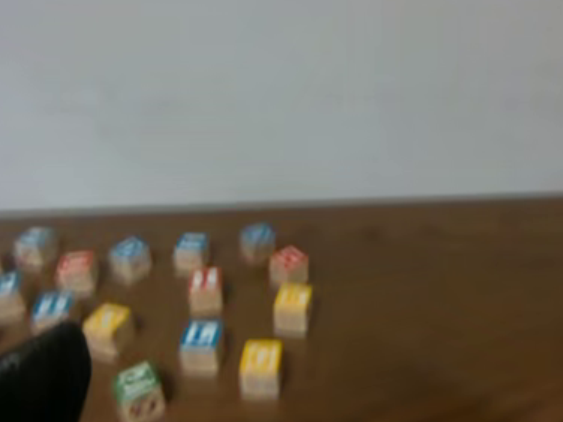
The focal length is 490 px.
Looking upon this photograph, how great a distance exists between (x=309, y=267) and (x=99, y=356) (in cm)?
22.0

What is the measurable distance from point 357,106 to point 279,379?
33.9cm

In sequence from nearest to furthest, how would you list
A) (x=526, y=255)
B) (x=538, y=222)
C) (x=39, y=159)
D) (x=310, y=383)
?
(x=310, y=383) → (x=526, y=255) → (x=538, y=222) → (x=39, y=159)

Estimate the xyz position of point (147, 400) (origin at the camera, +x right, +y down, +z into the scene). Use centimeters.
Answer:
(-10.0, 14.3, 38.6)

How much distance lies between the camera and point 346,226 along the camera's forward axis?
0.598 m

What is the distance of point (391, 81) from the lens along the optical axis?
572 millimetres

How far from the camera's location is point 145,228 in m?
0.627

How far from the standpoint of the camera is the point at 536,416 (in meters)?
0.361

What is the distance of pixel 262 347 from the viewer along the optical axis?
0.405 m

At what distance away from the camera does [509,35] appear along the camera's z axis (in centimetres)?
53.9

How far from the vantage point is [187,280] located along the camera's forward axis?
534mm

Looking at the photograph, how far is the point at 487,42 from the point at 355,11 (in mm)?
163

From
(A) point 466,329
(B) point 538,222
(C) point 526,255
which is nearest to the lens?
(A) point 466,329

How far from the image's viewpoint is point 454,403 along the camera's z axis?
37.9 centimetres

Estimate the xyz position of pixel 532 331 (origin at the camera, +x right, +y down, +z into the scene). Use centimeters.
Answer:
(23.1, 11.1, 43.1)

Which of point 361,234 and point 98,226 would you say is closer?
point 361,234

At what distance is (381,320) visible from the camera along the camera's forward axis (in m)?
0.461

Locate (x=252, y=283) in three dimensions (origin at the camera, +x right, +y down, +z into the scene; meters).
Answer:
(-0.029, 0.076, 0.521)

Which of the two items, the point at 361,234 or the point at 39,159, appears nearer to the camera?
the point at 361,234

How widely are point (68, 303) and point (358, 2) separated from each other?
429 millimetres

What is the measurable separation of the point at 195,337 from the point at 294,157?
0.284 m

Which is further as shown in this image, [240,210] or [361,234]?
[240,210]

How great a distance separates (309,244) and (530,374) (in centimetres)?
27.0
